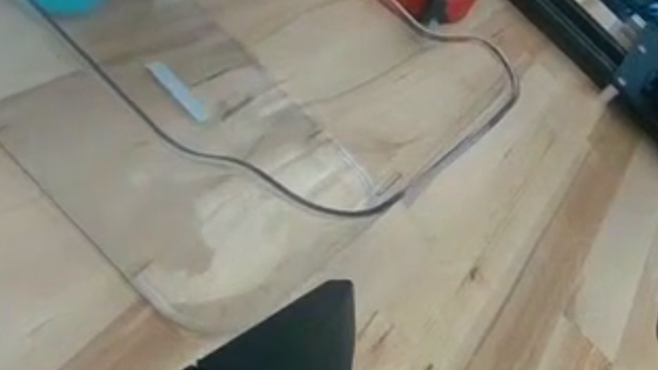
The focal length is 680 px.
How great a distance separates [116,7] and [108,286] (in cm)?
16.4

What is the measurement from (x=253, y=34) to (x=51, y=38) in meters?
0.112

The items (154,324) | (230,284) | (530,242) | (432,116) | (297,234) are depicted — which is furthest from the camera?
(432,116)

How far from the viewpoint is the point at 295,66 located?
1.369ft

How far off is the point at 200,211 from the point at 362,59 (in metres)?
0.180

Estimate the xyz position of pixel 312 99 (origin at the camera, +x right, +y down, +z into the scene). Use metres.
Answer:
(-0.008, -0.050, 0.407)

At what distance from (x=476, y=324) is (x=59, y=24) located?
0.254m

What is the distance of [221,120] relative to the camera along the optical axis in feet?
1.192

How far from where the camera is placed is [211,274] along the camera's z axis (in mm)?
306

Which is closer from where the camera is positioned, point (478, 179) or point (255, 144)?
point (255, 144)

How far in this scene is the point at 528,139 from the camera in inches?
19.52

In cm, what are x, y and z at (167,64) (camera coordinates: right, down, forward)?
(-8.0, -6.2, 36.9)

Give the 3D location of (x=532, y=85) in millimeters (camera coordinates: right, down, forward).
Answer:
(171, -84, 553)

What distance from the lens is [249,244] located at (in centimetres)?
32.4

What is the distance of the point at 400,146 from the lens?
0.420m

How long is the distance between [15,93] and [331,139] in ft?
0.503

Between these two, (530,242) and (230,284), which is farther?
(530,242)

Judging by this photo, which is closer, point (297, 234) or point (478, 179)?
point (297, 234)

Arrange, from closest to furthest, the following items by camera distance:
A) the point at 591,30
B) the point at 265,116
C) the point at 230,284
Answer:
the point at 230,284, the point at 265,116, the point at 591,30

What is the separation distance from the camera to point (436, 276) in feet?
1.198

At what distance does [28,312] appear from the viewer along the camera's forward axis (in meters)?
0.264

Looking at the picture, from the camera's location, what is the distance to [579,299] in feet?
1.350

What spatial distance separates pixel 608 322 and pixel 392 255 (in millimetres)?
160
